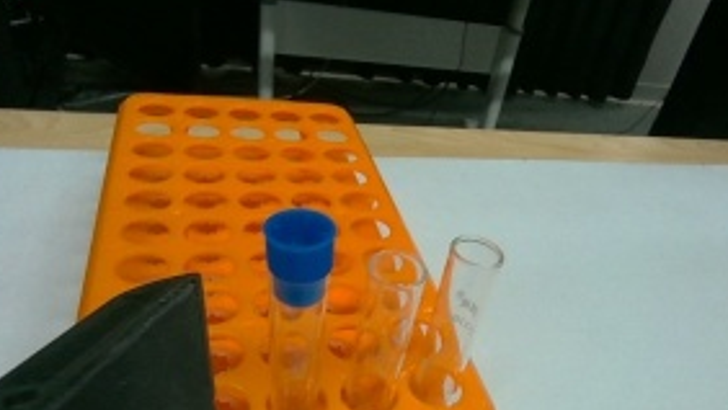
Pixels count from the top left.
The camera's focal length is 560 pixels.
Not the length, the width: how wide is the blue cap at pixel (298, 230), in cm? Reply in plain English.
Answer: Edge to edge, the blue cap at pixel (298, 230) spans 1.4 centimetres.
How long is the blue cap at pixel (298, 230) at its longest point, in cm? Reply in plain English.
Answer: At its longest, the blue cap at pixel (298, 230) measures roughly 2.3 centimetres.
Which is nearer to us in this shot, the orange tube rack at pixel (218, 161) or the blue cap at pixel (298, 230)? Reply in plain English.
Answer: Looking at the orange tube rack at pixel (218, 161) and the blue cap at pixel (298, 230), the camera sits closer to the blue cap.
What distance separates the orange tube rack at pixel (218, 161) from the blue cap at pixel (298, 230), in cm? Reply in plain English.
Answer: The distance from the orange tube rack at pixel (218, 161) to the blue cap at pixel (298, 230) is 16.1 centimetres.
